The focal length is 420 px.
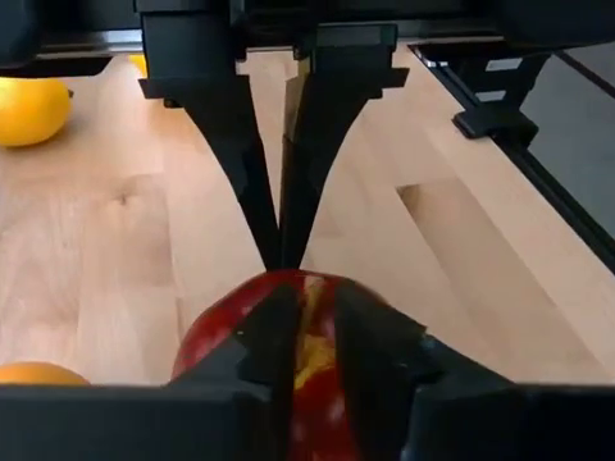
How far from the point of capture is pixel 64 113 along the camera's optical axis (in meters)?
0.267

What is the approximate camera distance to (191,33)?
0.107m

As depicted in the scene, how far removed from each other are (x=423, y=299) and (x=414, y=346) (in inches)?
5.83

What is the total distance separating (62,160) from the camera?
26.2 cm

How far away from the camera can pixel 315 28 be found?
0.119 m

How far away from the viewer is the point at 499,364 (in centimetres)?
19.3

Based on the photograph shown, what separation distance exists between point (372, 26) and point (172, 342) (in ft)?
0.498

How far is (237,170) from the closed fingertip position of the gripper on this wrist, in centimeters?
4.8

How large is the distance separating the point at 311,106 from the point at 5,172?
9.27 inches

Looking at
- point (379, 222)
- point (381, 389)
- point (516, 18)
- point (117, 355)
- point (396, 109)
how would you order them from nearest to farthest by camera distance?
1. point (381, 389)
2. point (516, 18)
3. point (117, 355)
4. point (379, 222)
5. point (396, 109)

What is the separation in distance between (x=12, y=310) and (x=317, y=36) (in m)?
0.188

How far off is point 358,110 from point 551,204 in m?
0.202

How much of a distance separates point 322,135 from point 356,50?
0.025 metres

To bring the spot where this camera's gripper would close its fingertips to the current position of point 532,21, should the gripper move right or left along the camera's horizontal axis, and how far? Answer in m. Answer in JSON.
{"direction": "right", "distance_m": 0.054}

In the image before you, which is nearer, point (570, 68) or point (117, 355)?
point (117, 355)

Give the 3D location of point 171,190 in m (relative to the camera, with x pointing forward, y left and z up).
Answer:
(0.250, 0.084, 0.025)

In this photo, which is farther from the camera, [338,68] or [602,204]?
[602,204]

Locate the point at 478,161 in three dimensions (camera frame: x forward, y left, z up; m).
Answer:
(0.287, -0.114, 0.046)

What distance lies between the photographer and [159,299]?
0.201 meters

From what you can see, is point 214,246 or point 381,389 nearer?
point 381,389

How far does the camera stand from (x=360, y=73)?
0.112 meters

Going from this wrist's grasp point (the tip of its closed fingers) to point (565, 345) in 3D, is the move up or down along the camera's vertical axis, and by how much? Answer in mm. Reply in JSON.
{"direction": "down", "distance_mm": 34}

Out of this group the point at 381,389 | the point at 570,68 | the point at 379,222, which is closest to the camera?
the point at 381,389

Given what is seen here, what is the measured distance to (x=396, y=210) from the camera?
25.2cm

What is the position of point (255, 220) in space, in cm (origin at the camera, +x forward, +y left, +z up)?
(13.6, 1.7, 0.3)

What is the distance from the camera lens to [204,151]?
0.905ft

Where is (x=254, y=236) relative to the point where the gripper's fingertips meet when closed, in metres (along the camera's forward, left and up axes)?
(0.028, 0.020, 0.018)
